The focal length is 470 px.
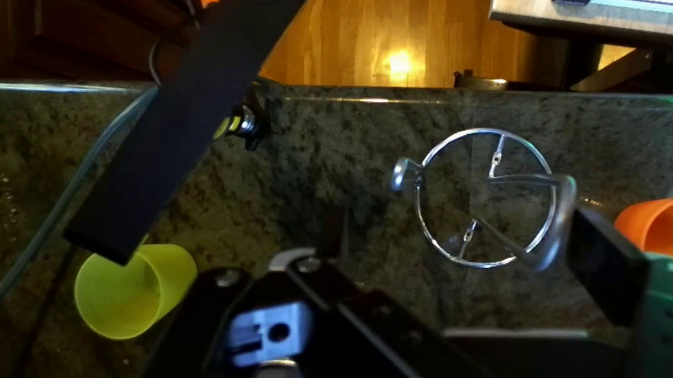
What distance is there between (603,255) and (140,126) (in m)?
0.203

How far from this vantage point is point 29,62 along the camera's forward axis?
25.95 inches

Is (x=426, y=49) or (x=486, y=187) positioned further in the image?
(x=426, y=49)

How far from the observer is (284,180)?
1.503ft

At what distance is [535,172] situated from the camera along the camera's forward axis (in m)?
0.414

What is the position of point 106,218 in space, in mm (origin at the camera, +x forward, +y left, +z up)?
(238, 111, -14)

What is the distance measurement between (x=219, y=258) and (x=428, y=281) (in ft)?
0.670

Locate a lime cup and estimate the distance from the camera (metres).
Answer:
[121,297], 0.447 metres

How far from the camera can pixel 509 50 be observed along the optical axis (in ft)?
4.192

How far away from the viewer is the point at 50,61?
696 mm

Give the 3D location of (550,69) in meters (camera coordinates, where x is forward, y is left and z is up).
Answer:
(1.256, -0.589, 0.330)

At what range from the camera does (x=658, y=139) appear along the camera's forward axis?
0.395 meters

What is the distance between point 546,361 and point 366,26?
53.70 inches

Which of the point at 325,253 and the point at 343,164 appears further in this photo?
the point at 343,164

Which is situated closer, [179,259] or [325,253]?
[325,253]

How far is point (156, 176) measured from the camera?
23.7 cm

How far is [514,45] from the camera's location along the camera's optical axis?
4.183ft

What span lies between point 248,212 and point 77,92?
0.705 ft
